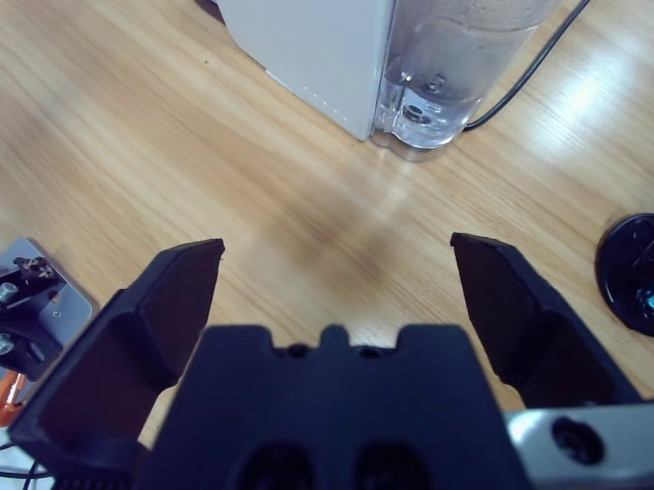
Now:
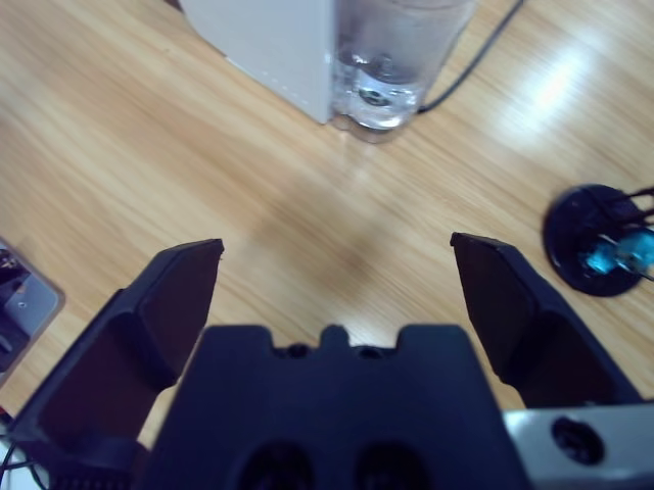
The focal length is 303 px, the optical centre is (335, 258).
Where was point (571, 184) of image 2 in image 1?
[628, 212]
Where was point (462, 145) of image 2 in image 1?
[509, 166]
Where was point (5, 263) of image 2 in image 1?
[42, 273]
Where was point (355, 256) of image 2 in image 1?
[390, 280]
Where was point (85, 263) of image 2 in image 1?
[119, 275]
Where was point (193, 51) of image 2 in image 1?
[233, 64]
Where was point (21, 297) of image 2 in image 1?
[56, 306]
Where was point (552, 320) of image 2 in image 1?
on the gripper
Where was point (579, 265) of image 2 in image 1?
[637, 303]
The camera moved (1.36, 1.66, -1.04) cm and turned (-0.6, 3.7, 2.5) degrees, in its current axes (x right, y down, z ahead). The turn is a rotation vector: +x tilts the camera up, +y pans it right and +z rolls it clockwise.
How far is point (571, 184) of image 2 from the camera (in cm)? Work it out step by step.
Same point in image 1: (628, 212)
Lens distortion: too large to triangulate
Estimated depth ≈ 30.1 cm
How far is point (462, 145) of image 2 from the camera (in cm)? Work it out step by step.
Same point in image 1: (509, 166)
Lens distortion: small
With the camera's turn undone = (509, 166) rotated by (0.6, -3.7, -2.5) degrees = (480, 159)
Parallax in x = 480 − 462 = 18 px
Pixels from centre = 480 − 335 = 145 px
Depth = (focal length × move right − pixels from centre × move ahead) / parallax = (303 × 1.36 − 145 × (-1.04)) / 18 = (412.08 − (-150.8)) / 18 = 562.88 / 18 = 31.3 cm
